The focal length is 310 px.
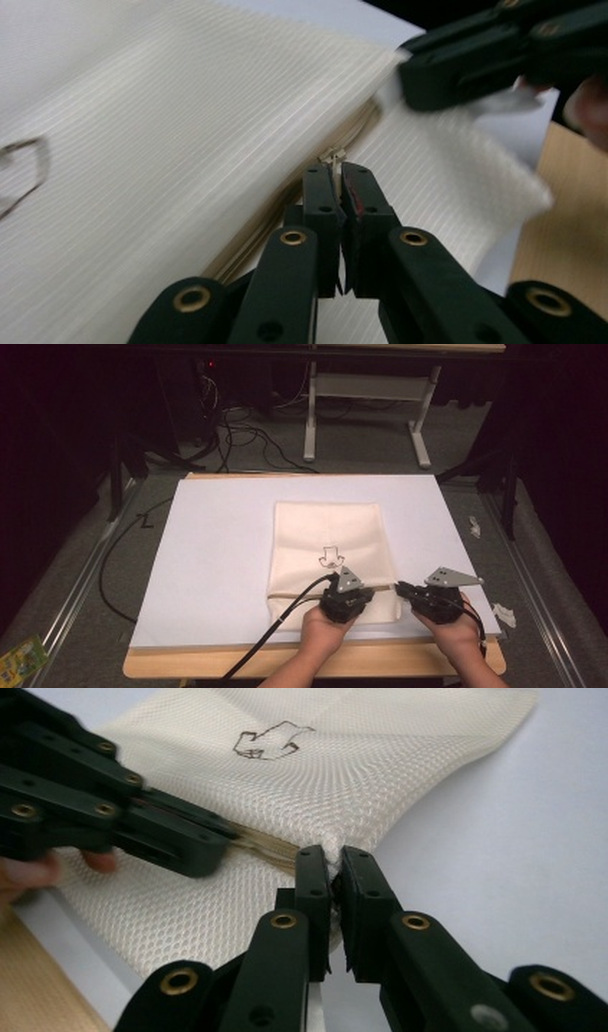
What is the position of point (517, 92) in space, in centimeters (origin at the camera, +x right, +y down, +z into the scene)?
(9.5, -3.6, 13.7)

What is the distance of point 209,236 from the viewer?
0.334ft

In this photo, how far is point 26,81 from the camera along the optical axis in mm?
167

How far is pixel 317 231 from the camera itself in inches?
3.00

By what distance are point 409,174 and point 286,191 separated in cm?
6.4

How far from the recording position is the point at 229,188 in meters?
0.106

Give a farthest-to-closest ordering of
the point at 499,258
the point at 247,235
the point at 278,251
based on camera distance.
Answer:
the point at 499,258 → the point at 247,235 → the point at 278,251

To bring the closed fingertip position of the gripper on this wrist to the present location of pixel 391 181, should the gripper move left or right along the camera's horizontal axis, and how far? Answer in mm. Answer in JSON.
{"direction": "right", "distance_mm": 29}

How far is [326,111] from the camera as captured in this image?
0.116m

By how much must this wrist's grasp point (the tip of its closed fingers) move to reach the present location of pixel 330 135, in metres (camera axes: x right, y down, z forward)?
(0.000, -0.021, 0.004)

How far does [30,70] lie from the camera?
6.76 inches

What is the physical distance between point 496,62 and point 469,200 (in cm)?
6.5

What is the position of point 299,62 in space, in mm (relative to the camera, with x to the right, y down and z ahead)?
(-2, -51, 144)

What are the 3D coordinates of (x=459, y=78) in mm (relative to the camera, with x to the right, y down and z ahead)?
(65, -40, 130)

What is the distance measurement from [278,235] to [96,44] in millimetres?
201

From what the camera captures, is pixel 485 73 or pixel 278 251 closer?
pixel 278 251

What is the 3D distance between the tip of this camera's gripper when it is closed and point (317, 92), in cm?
4.1

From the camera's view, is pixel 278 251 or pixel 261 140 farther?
pixel 261 140

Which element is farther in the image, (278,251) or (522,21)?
(522,21)

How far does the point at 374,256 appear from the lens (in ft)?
0.246

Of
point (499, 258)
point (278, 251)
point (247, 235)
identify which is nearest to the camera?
point (278, 251)

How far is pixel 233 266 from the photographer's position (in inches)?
4.20

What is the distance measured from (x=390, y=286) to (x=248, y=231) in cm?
5.5

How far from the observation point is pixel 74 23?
0.677 ft

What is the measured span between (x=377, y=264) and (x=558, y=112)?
0.316 meters

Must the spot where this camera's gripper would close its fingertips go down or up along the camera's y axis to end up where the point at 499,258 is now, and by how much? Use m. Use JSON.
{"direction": "down", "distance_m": 0.040}

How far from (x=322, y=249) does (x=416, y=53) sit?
0.361ft
